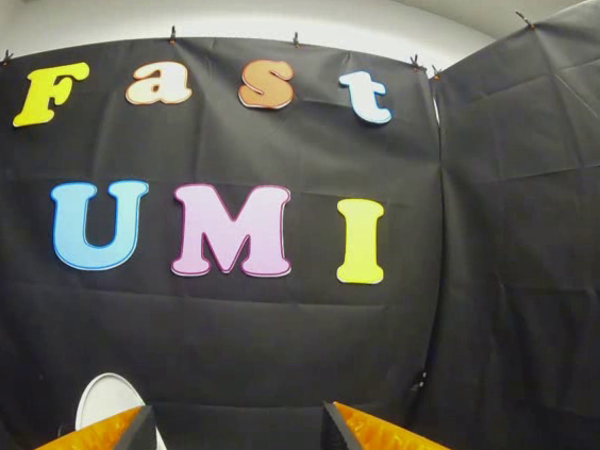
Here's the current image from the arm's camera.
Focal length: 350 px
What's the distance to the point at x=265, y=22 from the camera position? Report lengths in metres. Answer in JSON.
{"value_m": 1.392}
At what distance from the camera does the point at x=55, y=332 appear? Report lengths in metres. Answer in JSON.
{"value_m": 0.776}
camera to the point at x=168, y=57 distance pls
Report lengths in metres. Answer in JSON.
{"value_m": 1.142}
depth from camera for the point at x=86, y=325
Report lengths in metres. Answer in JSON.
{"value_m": 0.810}
